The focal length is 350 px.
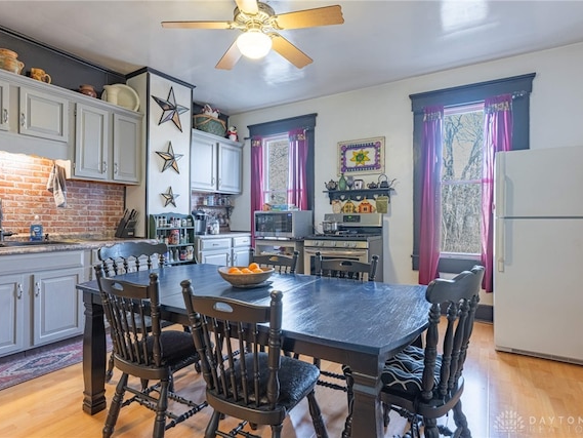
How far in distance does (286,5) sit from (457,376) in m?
2.75

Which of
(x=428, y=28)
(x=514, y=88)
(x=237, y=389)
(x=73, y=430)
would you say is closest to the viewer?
(x=237, y=389)

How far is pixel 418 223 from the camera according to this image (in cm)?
422

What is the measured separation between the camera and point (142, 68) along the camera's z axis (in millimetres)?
3894

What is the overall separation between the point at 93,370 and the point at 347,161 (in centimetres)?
371

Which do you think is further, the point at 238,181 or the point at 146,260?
the point at 238,181

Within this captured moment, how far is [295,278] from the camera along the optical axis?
7.48 feet

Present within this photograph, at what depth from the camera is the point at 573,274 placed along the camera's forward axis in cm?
281

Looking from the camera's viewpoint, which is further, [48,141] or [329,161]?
[329,161]

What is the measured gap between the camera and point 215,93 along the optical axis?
477 cm

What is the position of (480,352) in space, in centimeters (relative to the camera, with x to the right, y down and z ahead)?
(163, 116, 305)

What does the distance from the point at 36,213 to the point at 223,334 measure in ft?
9.88

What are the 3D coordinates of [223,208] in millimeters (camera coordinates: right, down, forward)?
(-1130, -170, 5702)

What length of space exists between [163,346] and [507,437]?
191cm

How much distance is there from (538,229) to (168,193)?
12.4ft

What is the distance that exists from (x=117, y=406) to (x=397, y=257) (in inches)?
136

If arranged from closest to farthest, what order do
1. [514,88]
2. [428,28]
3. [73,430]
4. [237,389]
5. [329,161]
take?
[237,389] < [73,430] < [428,28] < [514,88] < [329,161]

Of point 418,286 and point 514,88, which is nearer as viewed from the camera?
point 418,286

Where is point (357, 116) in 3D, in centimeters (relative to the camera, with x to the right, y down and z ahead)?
(87, -137, 464)

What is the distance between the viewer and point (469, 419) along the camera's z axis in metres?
2.05

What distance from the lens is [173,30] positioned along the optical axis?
10.2 ft

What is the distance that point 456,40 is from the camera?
11.0 feet

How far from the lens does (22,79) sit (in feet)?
9.45
